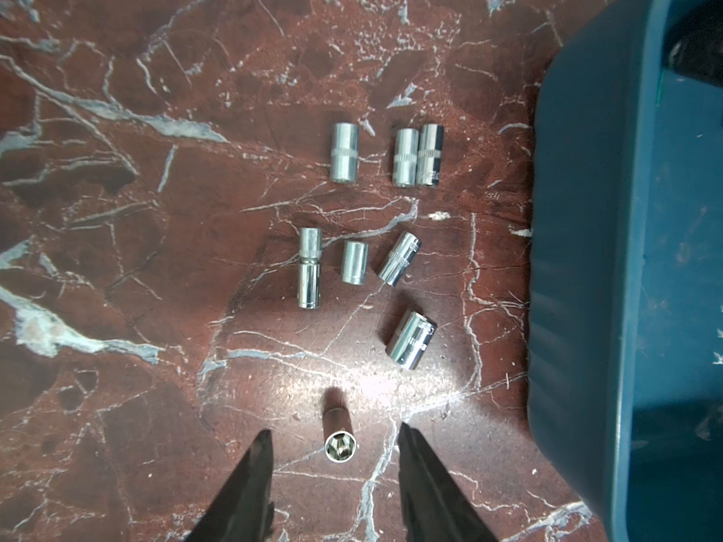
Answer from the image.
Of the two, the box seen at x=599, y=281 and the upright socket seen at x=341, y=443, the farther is the upright socket.
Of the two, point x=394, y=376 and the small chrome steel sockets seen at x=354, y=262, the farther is point x=394, y=376.
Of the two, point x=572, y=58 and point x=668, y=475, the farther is point x=668, y=475.
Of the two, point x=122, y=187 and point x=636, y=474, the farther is point x=636, y=474.
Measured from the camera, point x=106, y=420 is 14.5 centimetres away.
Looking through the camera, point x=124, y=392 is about 14.4 centimetres away.
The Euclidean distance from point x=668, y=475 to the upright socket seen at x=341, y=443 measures 19.1 centimetres.
